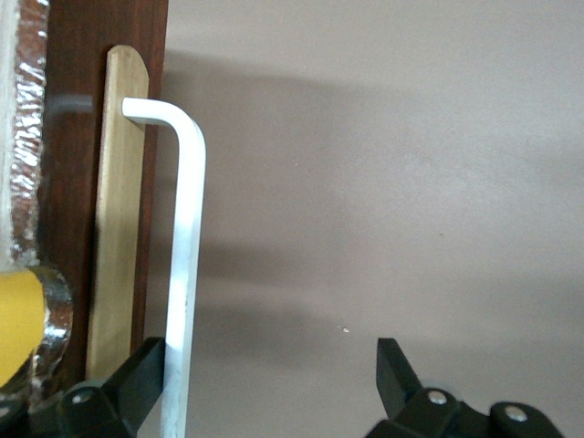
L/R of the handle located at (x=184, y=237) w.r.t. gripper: Left.
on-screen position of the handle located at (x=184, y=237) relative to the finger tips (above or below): Above.
